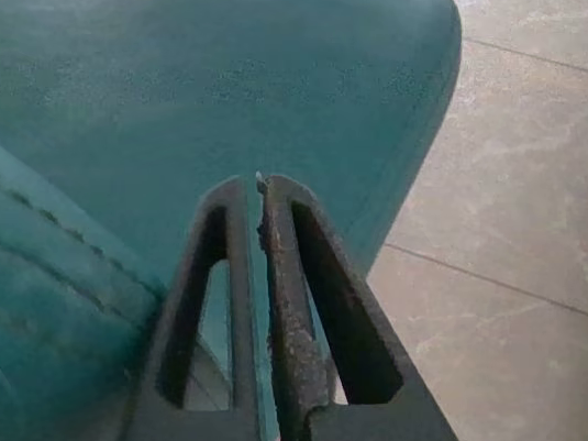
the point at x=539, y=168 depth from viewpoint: 1232 mm
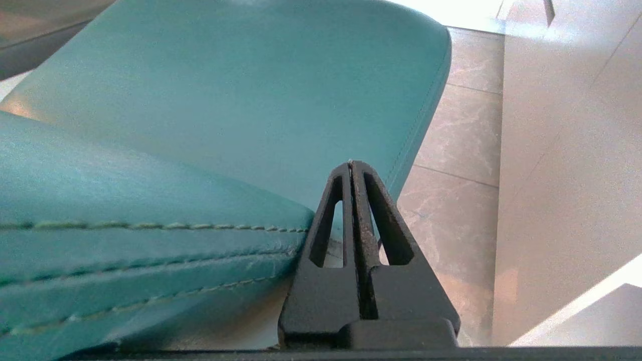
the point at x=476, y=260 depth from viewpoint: 896 mm
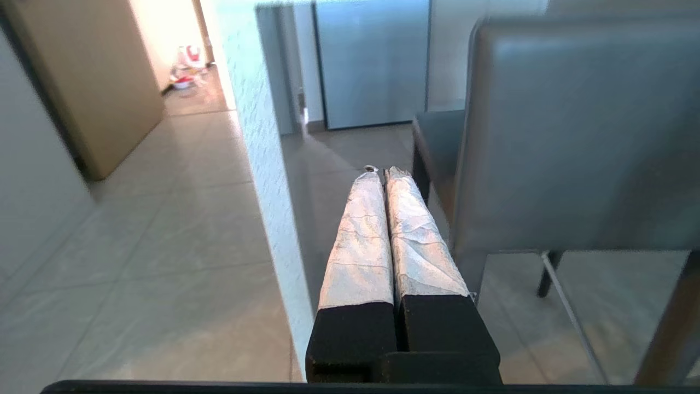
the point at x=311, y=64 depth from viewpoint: 2042 mm
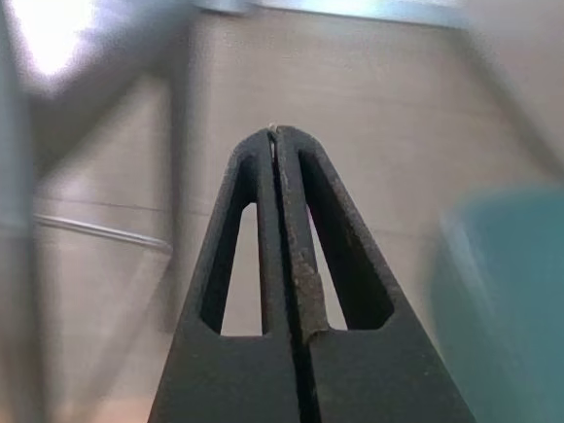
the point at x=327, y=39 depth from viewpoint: 2089 mm
